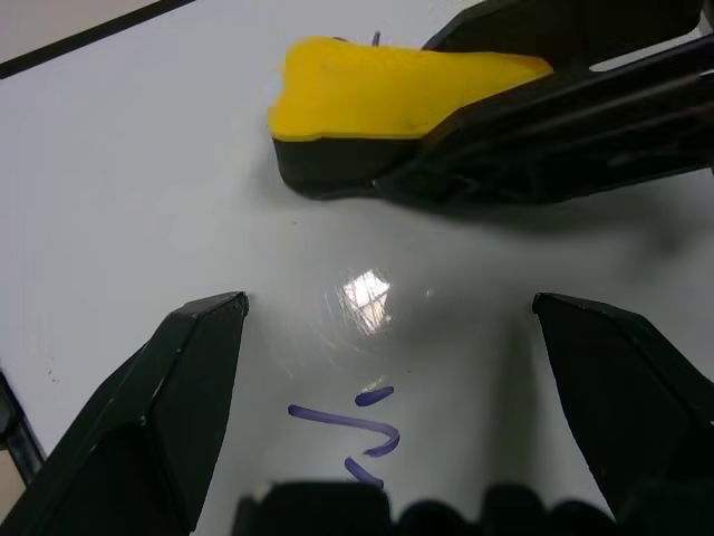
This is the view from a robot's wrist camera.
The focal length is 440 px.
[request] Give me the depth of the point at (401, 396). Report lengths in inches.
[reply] about 4.2 in
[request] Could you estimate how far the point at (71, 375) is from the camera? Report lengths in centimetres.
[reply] about 10.4 cm
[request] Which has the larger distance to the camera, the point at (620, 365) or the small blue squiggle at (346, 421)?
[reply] the small blue squiggle at (346, 421)
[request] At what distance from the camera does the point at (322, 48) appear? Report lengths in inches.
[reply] about 4.4 in
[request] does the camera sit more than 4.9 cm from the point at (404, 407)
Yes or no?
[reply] yes
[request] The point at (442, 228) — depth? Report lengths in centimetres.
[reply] about 12.0 cm
